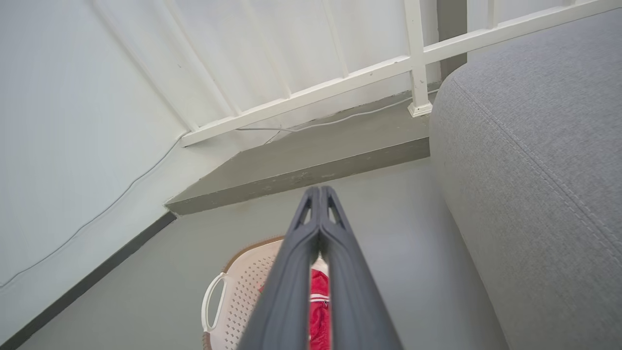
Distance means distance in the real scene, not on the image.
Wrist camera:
how far is it point (68, 92) to point (118, 180)
Answer:
303 millimeters.
how far is it point (232, 102) to point (361, 208)
Answer:
538 millimeters.
how far is it point (127, 205) to point (79, 285)
Answer:
343 millimeters.
Checking: how far is point (118, 180) from my camera right now?
Answer:
808 millimeters.
